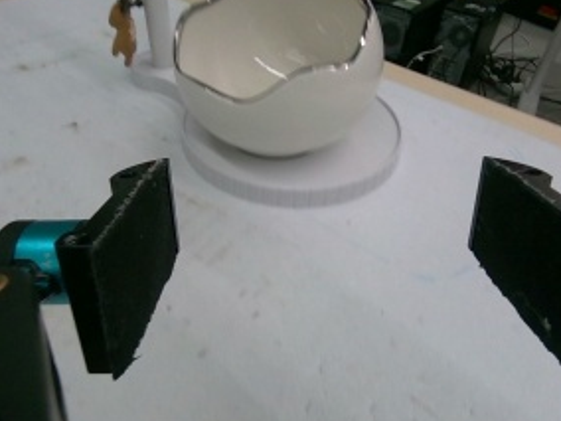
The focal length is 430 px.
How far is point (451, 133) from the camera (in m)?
0.356
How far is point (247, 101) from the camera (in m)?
0.236
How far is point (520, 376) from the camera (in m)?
0.203
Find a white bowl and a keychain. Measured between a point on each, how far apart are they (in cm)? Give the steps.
White bowl: at (279, 44), depth ≈ 31.8 cm
Keychain: at (119, 20), depth ≈ 34.1 cm
Gap across the image ≈ 13.2 cm
Depth gap = 34.1 - 31.8 = 2.3 cm
Straight-line distance = √(gap across the image² + depth gap²) = √(13.2² + 2.3²) = 13.4 cm
